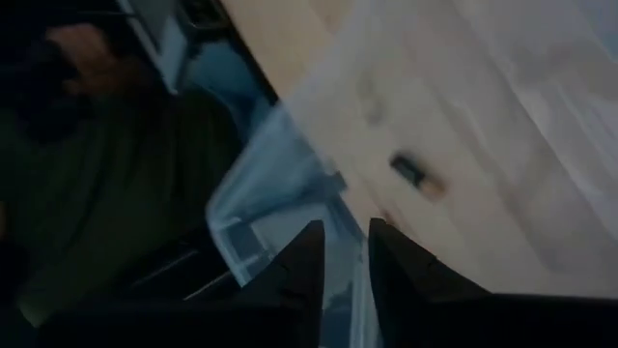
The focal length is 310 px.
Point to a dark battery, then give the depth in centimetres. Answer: (x=416, y=174), 26cm
